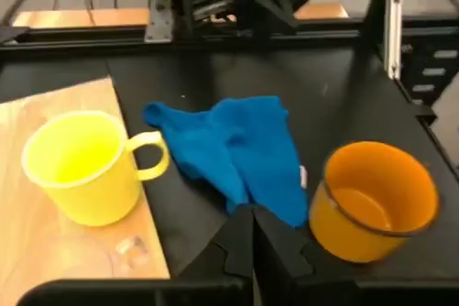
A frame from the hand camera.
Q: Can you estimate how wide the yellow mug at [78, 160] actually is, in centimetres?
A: 11.1 centimetres.
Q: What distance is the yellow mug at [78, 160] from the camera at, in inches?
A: 11.6 inches.
